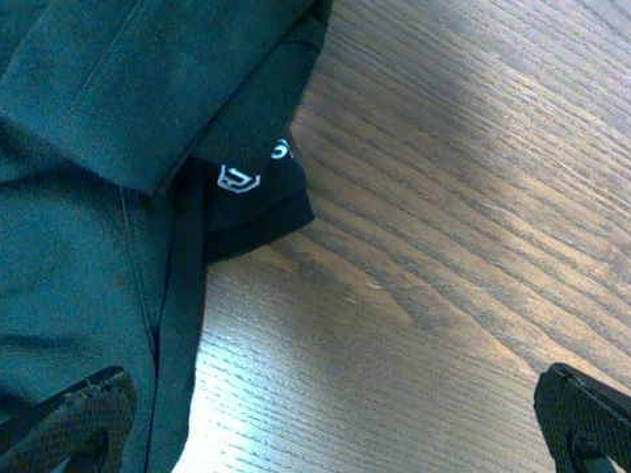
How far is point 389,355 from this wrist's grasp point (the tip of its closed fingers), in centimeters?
10.9

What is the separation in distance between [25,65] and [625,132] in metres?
0.279

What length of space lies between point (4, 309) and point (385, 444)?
0.166 metres

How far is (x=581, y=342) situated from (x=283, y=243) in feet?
0.531

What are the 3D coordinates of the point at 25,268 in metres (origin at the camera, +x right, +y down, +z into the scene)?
(-0.106, 0.012, 0.161)

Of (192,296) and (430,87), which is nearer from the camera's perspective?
(192,296)

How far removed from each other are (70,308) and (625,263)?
0.265 m

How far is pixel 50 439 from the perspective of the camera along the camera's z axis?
70 mm

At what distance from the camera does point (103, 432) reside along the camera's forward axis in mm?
85

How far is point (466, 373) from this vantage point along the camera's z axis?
0.202m

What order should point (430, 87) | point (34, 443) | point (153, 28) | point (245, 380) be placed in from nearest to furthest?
point (34, 443) → point (153, 28) → point (245, 380) → point (430, 87)

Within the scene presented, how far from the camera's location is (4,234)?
0.157m

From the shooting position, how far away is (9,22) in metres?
0.154

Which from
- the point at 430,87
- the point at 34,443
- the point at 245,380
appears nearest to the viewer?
the point at 34,443

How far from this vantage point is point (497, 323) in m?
0.206

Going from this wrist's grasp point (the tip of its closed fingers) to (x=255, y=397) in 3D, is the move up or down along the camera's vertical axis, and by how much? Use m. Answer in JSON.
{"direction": "down", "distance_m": 0.036}

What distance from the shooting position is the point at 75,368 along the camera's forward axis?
6.66 inches

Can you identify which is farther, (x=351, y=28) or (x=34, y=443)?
(x=351, y=28)

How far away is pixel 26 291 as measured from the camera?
16.3 cm

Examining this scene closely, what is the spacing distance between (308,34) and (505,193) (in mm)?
121

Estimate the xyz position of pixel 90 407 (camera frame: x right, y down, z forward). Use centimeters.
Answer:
(-4.1, 3.2, 8.0)

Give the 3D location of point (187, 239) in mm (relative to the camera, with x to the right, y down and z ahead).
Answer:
(-50, 1, 170)

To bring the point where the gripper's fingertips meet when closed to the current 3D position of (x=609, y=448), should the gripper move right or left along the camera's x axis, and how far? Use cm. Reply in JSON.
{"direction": "right", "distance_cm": 4.6}

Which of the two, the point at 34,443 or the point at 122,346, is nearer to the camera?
the point at 34,443

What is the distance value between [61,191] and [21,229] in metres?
0.019

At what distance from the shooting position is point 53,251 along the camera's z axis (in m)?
0.161

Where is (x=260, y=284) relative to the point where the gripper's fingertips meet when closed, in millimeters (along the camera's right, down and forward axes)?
(-28, -13, 95)
